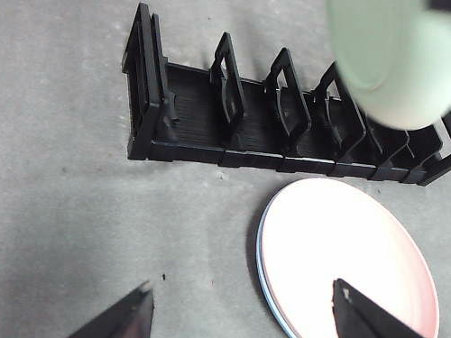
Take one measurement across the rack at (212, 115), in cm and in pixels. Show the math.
Actual span ≈ 39.8 cm
Edges: (128, 78), (440, 176)
Span in pixels = √((440 − 128)² + (176 − 78)²) = 327 px
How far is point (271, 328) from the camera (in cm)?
35.8
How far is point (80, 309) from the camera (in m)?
0.299
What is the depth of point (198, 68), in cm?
44.5
